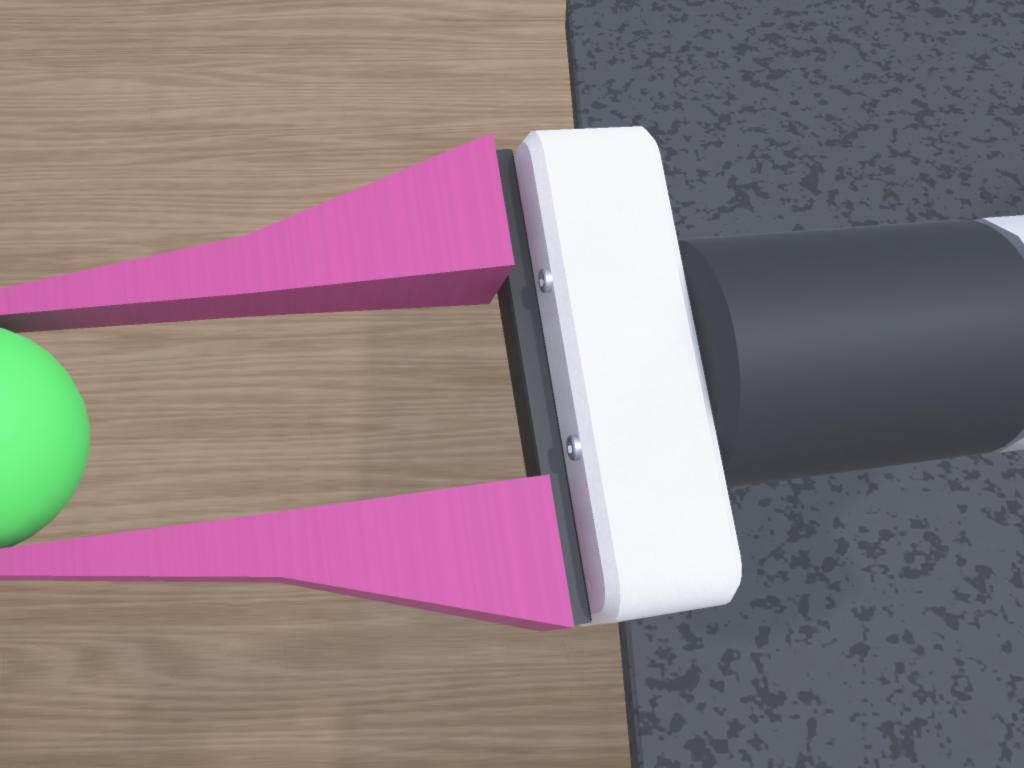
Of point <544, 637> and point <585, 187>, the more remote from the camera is point <544, 637>.
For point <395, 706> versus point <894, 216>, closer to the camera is point <894, 216>.
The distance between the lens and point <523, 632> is 112 cm.
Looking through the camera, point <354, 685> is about 109 cm away.
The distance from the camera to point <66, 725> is 106 cm.
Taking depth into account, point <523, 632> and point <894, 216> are 65 cm apart.
